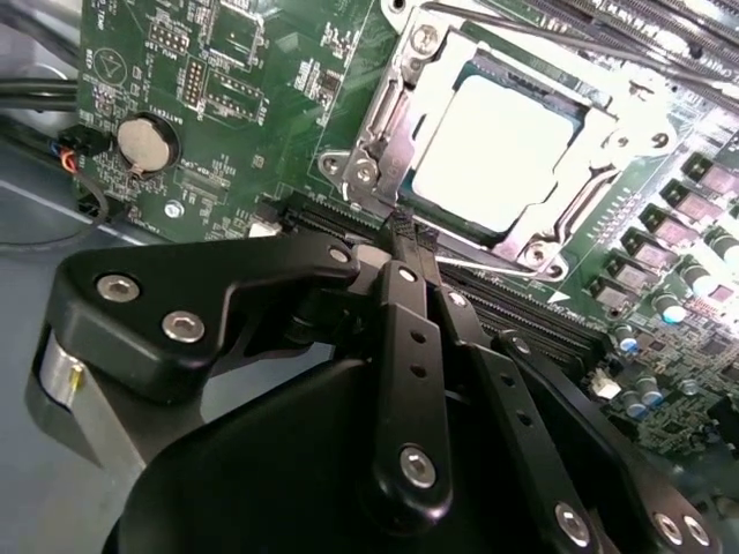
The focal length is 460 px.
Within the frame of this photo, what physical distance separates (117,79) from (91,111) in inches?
0.72

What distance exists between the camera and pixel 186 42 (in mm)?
152

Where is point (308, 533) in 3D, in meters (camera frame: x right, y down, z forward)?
(-0.007, 0.033, 0.057)

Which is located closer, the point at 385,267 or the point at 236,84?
the point at 385,267

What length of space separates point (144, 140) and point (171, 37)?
0.121 feet

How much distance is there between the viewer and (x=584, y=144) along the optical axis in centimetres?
14.4

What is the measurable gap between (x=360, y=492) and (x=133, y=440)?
0.107ft

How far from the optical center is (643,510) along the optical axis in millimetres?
78

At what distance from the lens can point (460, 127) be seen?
14.6cm

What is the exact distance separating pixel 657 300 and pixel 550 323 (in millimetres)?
40

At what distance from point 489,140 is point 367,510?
120mm

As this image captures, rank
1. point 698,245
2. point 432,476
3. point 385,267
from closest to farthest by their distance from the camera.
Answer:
1. point 432,476
2. point 385,267
3. point 698,245

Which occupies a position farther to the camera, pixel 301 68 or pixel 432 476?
pixel 301 68

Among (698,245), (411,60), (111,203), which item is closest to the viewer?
(411,60)

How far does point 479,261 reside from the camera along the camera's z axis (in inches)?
7.01

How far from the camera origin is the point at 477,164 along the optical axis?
151 millimetres

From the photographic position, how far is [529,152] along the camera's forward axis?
0.483 feet

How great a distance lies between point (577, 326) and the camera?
7.25 inches

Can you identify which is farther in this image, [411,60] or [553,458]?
[411,60]

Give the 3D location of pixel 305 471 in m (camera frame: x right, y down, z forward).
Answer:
(-0.009, 0.028, 0.064)

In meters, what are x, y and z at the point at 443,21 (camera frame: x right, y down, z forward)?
(0.023, -0.075, 0.134)

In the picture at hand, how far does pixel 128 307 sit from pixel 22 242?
123 millimetres

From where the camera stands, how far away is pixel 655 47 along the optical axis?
13.2 centimetres
